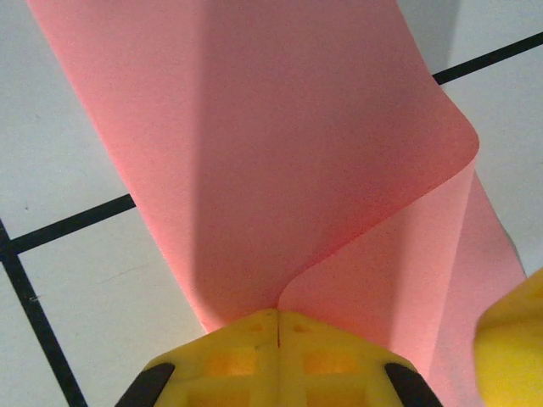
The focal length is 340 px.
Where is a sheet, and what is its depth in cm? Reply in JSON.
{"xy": [279, 144], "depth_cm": 9.7}
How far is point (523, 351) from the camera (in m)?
0.052
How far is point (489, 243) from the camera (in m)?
0.109
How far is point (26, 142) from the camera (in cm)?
8.5
